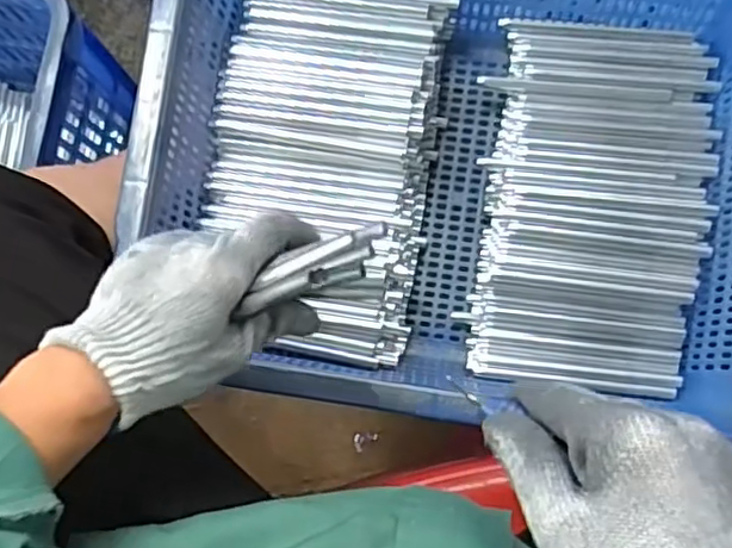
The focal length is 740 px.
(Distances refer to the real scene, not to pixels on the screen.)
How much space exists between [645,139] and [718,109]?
5.6 centimetres

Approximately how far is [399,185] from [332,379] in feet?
0.554

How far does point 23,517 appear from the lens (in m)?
0.293

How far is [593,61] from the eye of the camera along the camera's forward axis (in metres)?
0.590

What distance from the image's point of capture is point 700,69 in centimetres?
58.1

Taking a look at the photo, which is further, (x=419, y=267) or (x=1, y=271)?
(x=419, y=267)

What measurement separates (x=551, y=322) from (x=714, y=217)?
5.39 inches

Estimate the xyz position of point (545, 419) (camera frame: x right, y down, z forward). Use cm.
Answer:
(7.6, 6.3, 31.1)

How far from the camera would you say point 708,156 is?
22.15 inches

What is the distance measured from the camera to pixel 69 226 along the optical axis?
0.486 meters

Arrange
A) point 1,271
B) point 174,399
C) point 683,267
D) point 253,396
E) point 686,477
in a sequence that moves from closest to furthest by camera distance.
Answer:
point 686,477, point 174,399, point 1,271, point 683,267, point 253,396

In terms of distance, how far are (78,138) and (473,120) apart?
37.6 centimetres

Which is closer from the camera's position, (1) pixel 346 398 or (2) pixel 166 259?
(2) pixel 166 259

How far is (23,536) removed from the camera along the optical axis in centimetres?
28.9

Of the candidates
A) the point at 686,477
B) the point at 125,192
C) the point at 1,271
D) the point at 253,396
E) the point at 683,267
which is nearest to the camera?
the point at 686,477

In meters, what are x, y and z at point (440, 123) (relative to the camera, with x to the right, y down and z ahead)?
(0.060, -0.121, 0.616)

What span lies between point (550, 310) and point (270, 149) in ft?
0.811

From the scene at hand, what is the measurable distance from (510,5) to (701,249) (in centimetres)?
27.2

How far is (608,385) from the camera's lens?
54.5cm

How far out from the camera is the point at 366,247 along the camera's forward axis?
1.200 feet

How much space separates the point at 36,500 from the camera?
0.978 ft

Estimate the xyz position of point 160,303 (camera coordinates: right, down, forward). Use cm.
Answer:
(-9.9, 1.5, 35.2)

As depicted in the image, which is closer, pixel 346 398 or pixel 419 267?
pixel 346 398
